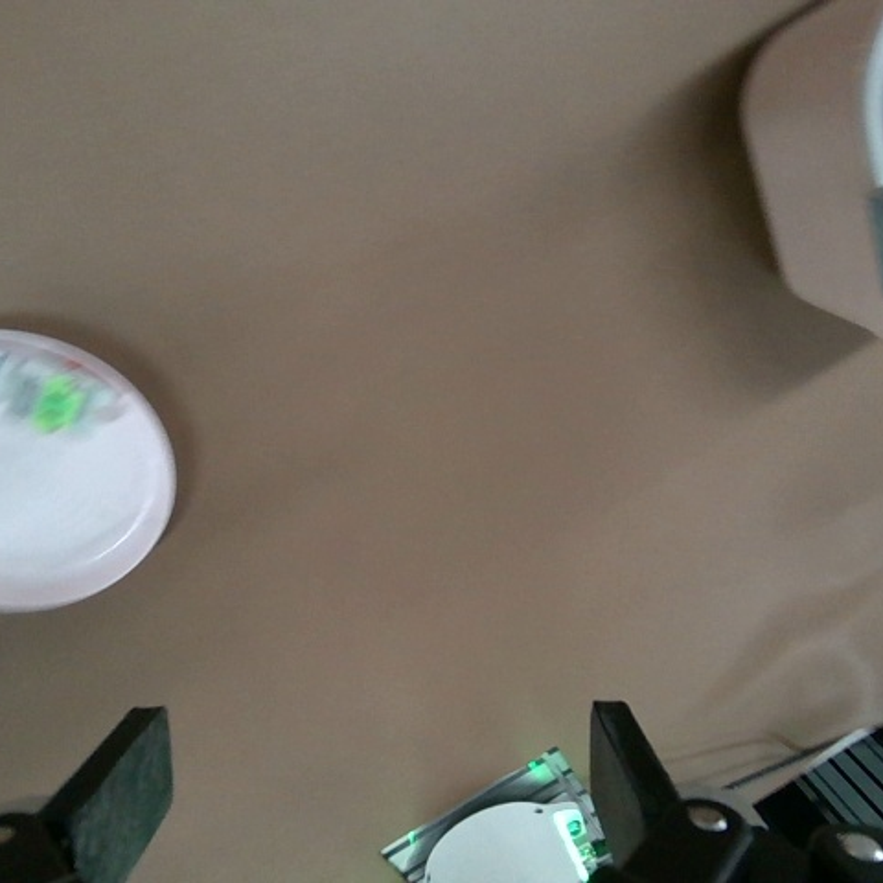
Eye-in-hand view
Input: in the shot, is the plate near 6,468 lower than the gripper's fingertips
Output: No.
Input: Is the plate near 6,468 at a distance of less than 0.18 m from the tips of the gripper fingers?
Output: No.
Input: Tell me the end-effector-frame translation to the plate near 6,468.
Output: Left: 0.255 m, up: 0.026 m and forward: 0.281 m.
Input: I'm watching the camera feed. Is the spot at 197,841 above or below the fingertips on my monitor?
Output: Below.
